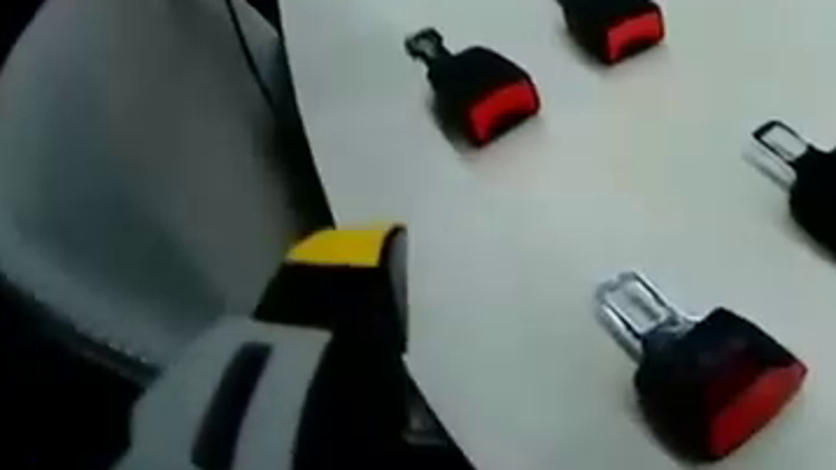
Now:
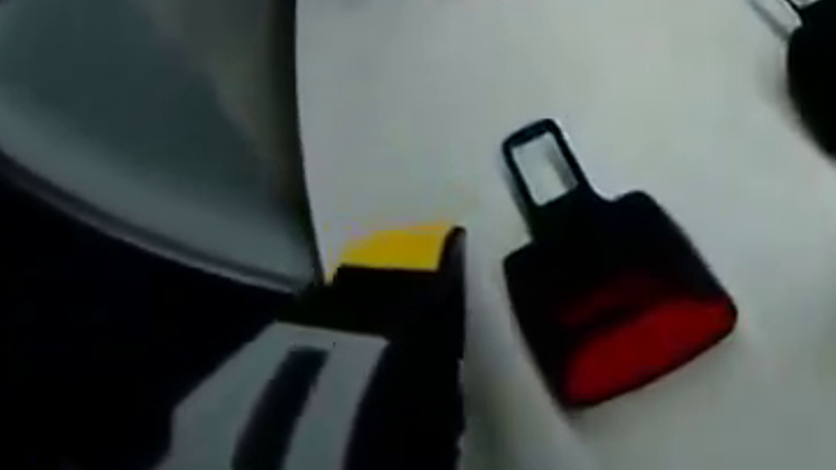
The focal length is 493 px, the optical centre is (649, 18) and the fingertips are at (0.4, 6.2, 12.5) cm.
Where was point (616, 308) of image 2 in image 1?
[732, 385]
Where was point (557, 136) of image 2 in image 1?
[641, 282]
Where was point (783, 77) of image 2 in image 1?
[787, 213]
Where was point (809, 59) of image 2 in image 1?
[806, 198]
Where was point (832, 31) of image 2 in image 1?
[823, 177]
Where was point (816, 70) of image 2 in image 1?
[812, 205]
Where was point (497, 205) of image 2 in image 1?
[602, 343]
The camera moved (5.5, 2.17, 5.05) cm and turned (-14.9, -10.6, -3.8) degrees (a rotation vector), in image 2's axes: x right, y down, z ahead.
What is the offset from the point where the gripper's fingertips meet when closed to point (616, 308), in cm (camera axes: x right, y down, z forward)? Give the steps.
Same point in image 1: (732, 385)
Lens distortion: too large to triangulate
Depth ≈ 10.1 cm
Right of the camera ≈ -0.8 cm
Down from the camera ≈ 6.8 cm
From the fingertips = (right, down, depth) − fingertips = (-0.8, 6.8, 10.1) − (0.4, 6.2, 12.5) = (-1.2, 0.6, -2.4) cm
Between the fingers? yes
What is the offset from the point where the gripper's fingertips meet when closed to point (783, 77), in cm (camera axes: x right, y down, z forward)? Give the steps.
Same point in image 1: (787, 213)
Lens distortion: too large to triangulate
Depth ≈ 17.3 cm
Right of the camera ≈ 4.9 cm
Down from the camera ≈ 2.2 cm
From the fingertips = (right, down, depth) − fingertips = (4.9, 2.2, 17.3) − (0.4, 6.2, 12.5) = (4.5, -4.0, 4.8) cm
Between the fingers? no
